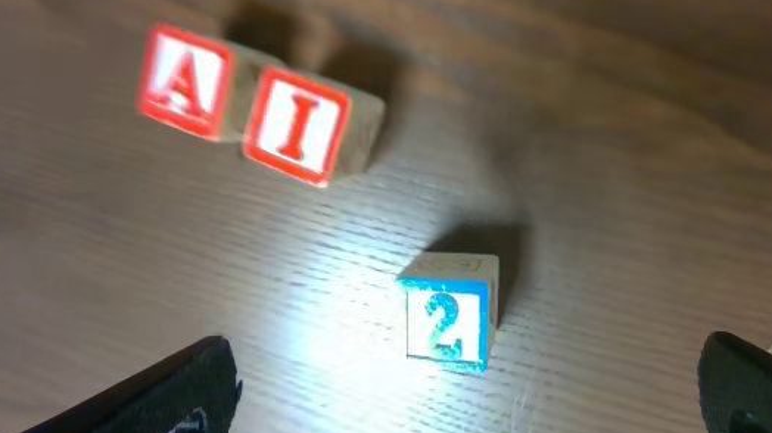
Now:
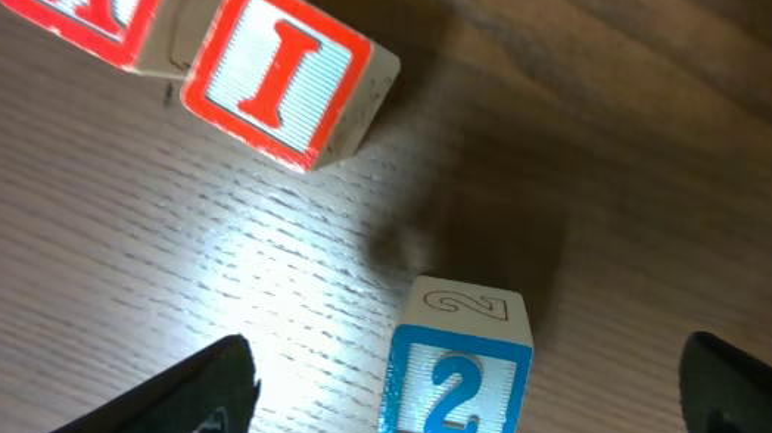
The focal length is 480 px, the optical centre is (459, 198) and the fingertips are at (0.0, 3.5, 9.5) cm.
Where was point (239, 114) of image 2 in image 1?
[278, 155]
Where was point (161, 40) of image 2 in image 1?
[228, 118]
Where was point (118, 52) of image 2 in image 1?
[206, 129]
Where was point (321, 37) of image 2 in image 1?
[318, 97]
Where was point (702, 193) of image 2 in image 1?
[621, 160]
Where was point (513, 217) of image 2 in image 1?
[483, 200]
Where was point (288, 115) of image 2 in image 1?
[306, 151]
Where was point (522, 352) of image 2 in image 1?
[481, 286]
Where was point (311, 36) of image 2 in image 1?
[312, 98]
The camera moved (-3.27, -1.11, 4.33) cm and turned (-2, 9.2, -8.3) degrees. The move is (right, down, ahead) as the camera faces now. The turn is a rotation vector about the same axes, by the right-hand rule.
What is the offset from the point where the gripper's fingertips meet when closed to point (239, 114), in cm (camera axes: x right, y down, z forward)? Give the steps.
Same point in image 1: (278, 155)
Lens distortion: small
With the camera's turn undone = (278, 155) rotated by (2, -9.2, 8.3) degrees = (193, 100)
Shift in x = 193 - 239 = -46 px
Pixels from centre = 193 - 459 = -266 px
Depth = (focal length * move right - pixels from centre * move ahead) / shift = (480 * (-3.27) - (-266) * 4.33) / (-46) = (-1569.6 - (-1151.78)) / (-46) = -417.82 / (-46) = 9.1 cm
Right of the camera = (x - centre x) * depth / focal length = (239 - 459) * 9.1 / 480 = -4.2 cm
Down from the camera = (y - centre y) * depth / focal length = (114 - 198) * 9.1 / 480 = -1.6 cm
Offset = (right, down, depth) - fingertips = (-4.2, -1.6, 9.1) - (0.0, 3.5, 9.5) = (-4.2, -5.1, -0.4) cm
If I closed now, would that point be between the fingertips? no
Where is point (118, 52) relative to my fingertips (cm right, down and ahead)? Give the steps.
Same point in image 1: (206, 129)
Lens distortion: small
With the camera's turn undone = (206, 129) rotated by (2, -9.2, 8.3) degrees = (111, 58)
Shift in x = 111 - 118 = -7 px, too small to triangulate
Depth by eye ≈ 9.2 cm
Right of the camera = (x - centre x) * depth / focal length = (118 - 459) * 9.2 / 480 = -6.5 cm
Down from the camera = (y - centre y) * depth / focal length = (52 - 198) * 9.2 / 480 = -2.8 cm
Offset = (right, down, depth) - fingertips = (-6.5, -2.8, 9.2) - (0.0, 3.5, 9.5) = (-6.5, -6.3, -0.3) cm
If I closed now, would that point be between the fingertips? no
